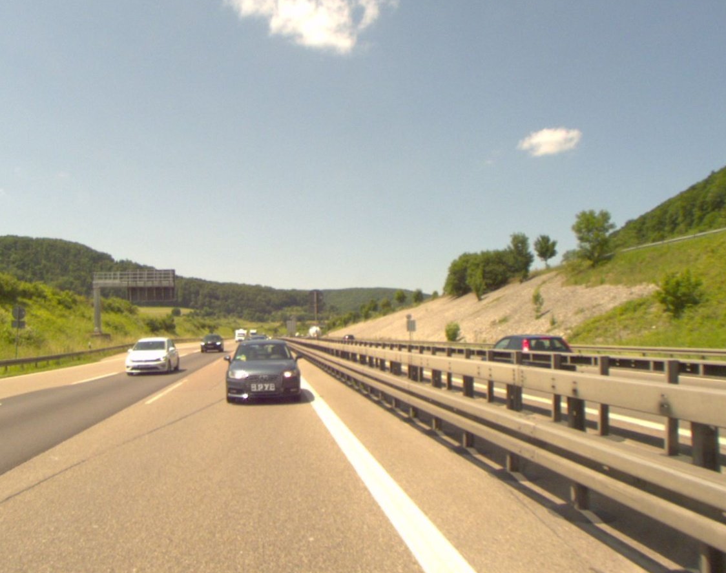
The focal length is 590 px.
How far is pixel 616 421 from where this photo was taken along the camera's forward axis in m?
4.10

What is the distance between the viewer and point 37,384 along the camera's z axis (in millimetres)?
20243

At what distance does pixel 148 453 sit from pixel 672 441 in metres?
6.52

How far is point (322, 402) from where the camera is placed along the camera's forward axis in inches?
535

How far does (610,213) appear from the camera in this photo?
69.2 metres

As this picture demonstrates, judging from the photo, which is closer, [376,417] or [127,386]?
[376,417]

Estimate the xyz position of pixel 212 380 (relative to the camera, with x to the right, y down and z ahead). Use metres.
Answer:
(-5.55, 3.37, 20.10)

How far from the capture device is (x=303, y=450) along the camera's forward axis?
8.04 meters

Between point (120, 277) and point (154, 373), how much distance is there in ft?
144

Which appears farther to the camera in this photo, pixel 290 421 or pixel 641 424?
pixel 290 421

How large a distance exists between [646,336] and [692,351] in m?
10.6

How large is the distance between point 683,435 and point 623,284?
184 ft

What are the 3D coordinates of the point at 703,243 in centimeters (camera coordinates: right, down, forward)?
(2577, -300, 5261)

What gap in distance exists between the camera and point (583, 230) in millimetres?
69363

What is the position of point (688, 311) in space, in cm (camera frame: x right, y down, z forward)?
(1872, 177, 3934)

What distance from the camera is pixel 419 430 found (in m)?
9.72

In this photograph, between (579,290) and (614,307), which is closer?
(614,307)

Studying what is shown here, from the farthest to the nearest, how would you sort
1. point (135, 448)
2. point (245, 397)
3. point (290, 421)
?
point (245, 397), point (290, 421), point (135, 448)

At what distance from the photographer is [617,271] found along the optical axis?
61201 mm

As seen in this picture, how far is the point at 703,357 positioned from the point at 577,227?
42500 mm

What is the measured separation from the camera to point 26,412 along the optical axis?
1209cm

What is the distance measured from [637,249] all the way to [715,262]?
17.9m

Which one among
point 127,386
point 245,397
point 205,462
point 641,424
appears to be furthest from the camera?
point 127,386
